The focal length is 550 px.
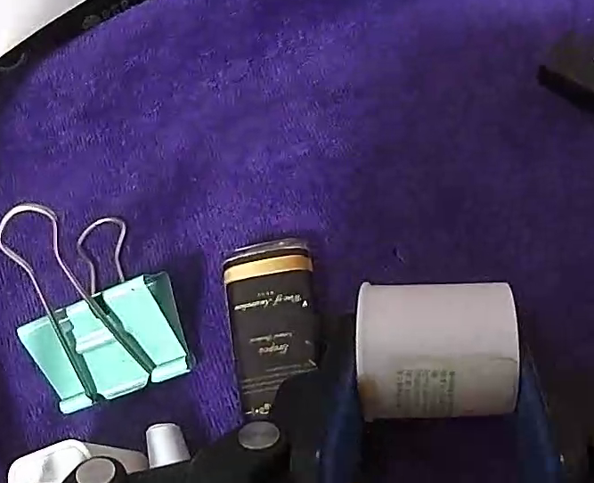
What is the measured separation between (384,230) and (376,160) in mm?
21

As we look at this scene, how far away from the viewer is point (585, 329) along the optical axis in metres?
0.117

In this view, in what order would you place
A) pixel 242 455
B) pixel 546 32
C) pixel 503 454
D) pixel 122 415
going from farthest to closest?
pixel 546 32, pixel 122 415, pixel 503 454, pixel 242 455

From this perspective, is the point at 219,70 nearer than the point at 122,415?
No

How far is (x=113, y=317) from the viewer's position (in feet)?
0.417

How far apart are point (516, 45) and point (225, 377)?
0.432 feet

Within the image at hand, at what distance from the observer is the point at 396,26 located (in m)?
0.167

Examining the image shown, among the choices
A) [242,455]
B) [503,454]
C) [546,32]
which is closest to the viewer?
[242,455]

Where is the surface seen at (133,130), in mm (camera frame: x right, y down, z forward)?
(-52, -33, 164)

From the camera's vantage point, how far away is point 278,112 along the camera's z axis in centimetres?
16.2

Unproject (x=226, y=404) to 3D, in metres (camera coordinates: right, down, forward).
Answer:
(-0.019, 0.040, 0.130)

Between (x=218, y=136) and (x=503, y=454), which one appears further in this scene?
(x=218, y=136)

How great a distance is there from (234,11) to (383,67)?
0.050m

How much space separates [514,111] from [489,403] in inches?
3.47

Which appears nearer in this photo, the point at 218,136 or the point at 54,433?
the point at 54,433

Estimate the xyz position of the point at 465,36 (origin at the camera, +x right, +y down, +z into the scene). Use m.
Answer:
(0.052, -0.066, 0.161)

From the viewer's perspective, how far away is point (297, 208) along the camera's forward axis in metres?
0.148

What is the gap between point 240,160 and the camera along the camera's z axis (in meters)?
0.158

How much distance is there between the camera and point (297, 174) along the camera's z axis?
0.500 ft

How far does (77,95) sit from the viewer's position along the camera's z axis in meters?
0.156

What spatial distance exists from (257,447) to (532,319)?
7.6 centimetres

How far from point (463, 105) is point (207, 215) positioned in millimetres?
80

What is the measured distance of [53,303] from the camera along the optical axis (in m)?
0.152
